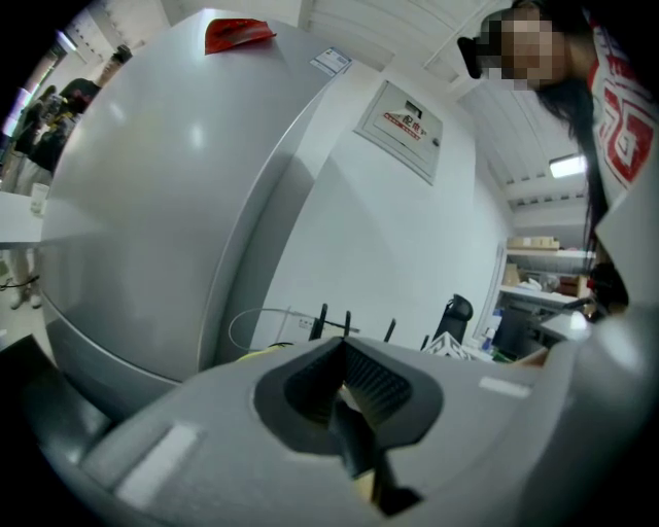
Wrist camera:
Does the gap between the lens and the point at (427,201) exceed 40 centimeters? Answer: yep
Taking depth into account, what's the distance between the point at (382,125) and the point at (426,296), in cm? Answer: approx 82.7 centimeters
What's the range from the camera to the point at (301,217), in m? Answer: It's 0.512 meters away.
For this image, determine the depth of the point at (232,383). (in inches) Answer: I'd say 1.8 inches.
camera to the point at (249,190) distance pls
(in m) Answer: The point at (249,190) sits about 0.199 meters away.
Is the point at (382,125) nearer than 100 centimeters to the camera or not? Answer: yep
